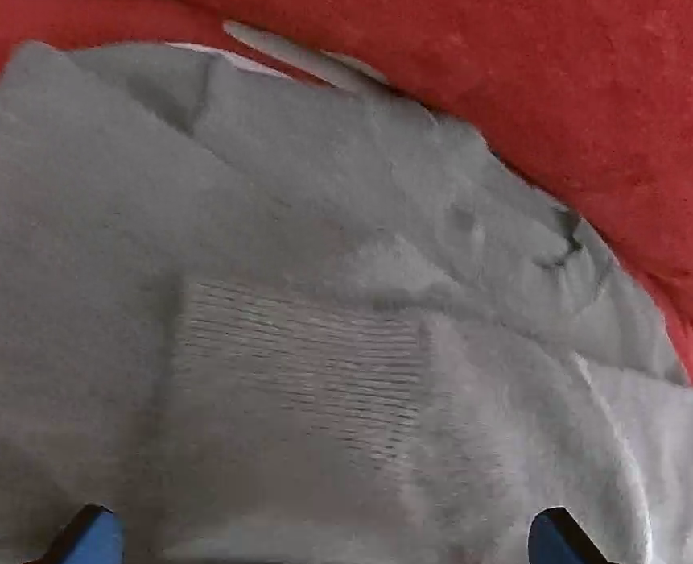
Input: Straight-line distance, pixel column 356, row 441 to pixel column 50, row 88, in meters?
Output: Roughly 0.140 metres.
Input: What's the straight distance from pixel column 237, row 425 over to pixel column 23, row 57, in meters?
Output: About 0.133 metres.
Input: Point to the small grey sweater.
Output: column 127, row 300
